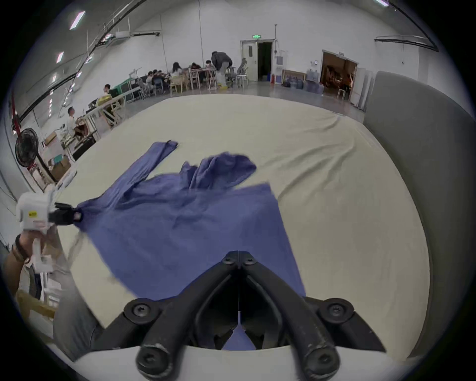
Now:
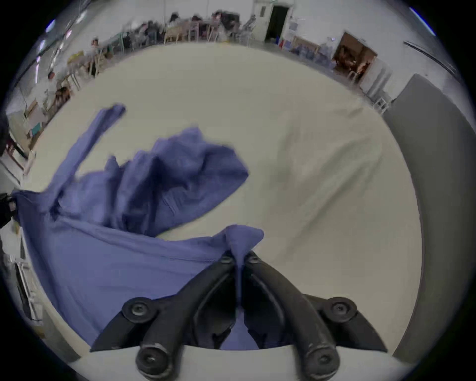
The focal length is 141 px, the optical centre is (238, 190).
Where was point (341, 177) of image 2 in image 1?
[311, 166]
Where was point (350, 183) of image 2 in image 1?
[319, 168]
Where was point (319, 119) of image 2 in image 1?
[297, 139]
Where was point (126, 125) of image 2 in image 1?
[184, 152]
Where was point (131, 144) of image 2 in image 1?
[192, 161]
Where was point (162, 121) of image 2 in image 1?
[208, 150]
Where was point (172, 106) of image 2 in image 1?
[211, 142]
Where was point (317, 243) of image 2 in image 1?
[299, 195]
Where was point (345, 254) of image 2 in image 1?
[321, 201]
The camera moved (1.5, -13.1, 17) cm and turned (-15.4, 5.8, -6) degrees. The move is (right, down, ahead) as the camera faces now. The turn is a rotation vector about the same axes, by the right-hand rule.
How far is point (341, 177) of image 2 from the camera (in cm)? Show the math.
Match in image 1: (311, 166)
Lens distortion: too large to triangulate
Depth by eye ≈ 20.5 cm
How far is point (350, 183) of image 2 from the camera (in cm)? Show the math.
Match in image 1: (319, 168)
Lens distortion: too large to triangulate
Depth by eye ≈ 20.4 cm
